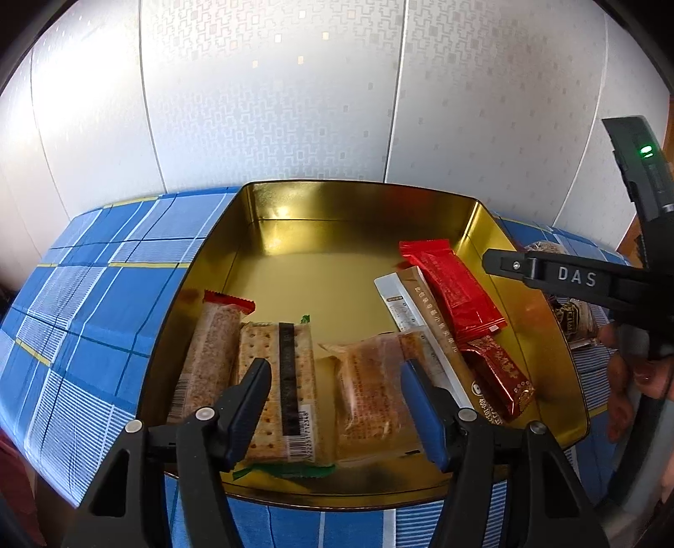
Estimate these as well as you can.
The cracker packet at pixel (278, 380) sits 14.4 cm from the camera.
The estimated distance from the cracker packet at pixel (278, 380) to the open gold tin at pixel (337, 211) is 20.7 cm.
Out of the open gold tin at pixel (337, 211) and the translucent brown packet at pixel (371, 388), closest to the camera is the translucent brown packet.
From where the picture was taken, the grain bar at pixel (211, 350) is about 14.2 cm away.
The dark red packet at pixel (497, 380) sits 15.6 cm from the camera.
The bright red packet at pixel (451, 287) appears at a camera distance of 21.6 cm.
